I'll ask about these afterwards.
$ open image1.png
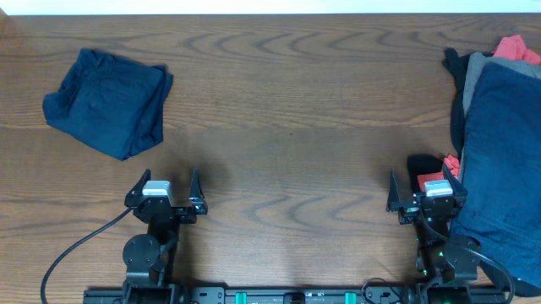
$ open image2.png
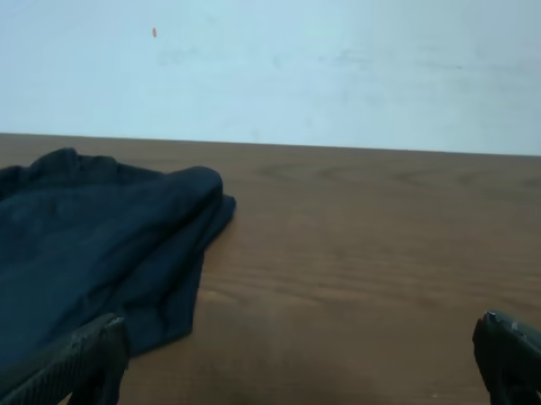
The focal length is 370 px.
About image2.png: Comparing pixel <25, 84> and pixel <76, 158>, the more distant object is pixel <25, 84>.
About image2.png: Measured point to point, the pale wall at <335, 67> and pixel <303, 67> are 4.7cm apart.
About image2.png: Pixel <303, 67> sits 53.7cm from the camera.
